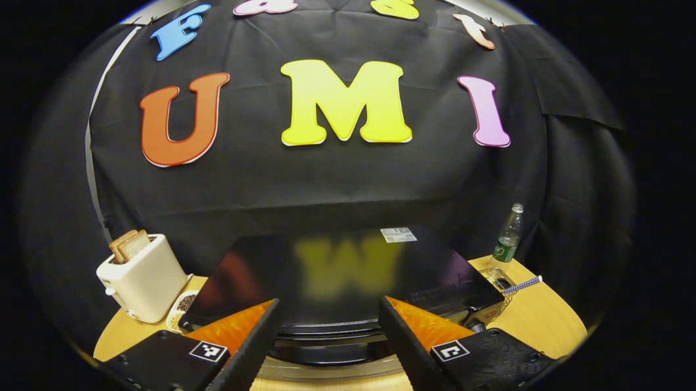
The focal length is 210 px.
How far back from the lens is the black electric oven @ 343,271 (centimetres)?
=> 20.9 cm
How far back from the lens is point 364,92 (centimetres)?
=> 49.7 cm
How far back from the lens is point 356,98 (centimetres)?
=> 49.8 cm
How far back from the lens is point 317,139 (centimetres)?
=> 50.0 cm
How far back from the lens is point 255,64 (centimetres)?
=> 42.8 cm
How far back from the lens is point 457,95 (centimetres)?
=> 49.5 cm
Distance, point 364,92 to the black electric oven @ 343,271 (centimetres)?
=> 49.9 cm
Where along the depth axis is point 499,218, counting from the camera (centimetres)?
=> 60.1 cm
